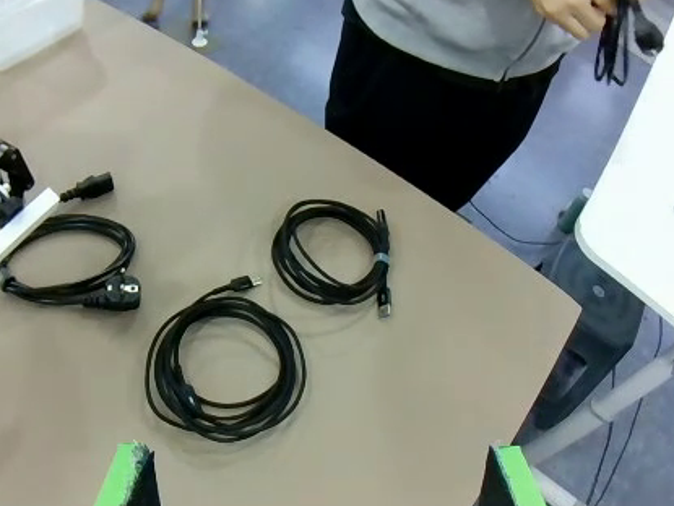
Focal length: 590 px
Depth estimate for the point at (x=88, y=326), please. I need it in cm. 56 centimeters or so.
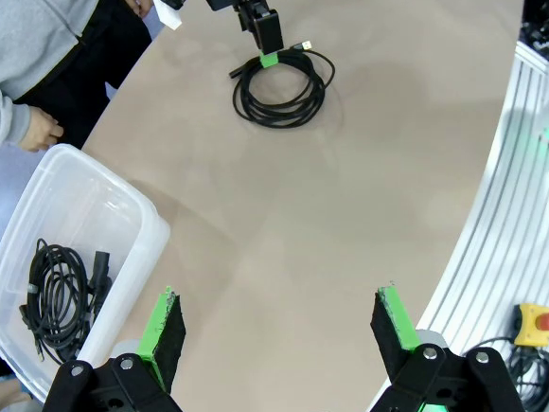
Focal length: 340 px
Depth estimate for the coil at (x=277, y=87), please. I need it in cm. 51 centimeters or so.
